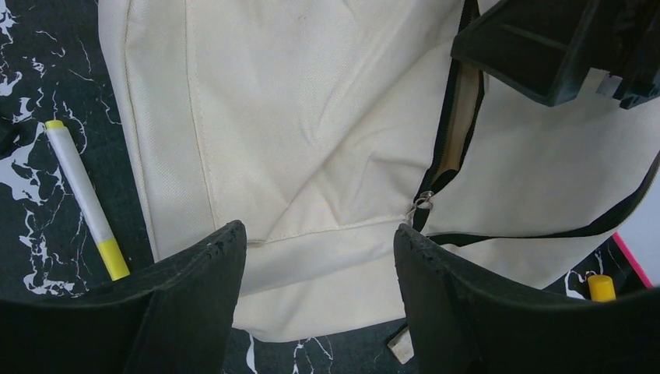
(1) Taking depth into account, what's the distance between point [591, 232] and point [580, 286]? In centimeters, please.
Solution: 19.3 cm.
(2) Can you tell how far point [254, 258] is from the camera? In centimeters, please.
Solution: 20.5 cm.
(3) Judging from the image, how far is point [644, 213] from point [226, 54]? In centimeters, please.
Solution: 39.9 cm.
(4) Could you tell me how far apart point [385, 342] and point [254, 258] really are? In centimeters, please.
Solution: 17.2 cm.
